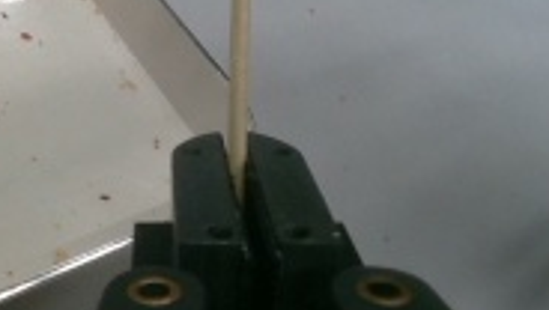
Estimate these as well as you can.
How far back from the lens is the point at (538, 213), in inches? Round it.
roughly 9 in
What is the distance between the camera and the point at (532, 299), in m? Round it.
roughly 0.21 m
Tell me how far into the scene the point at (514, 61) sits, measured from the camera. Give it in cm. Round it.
roughly 30 cm
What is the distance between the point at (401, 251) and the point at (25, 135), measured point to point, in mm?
roughly 112 mm
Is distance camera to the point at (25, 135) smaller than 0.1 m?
no
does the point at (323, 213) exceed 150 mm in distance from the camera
no
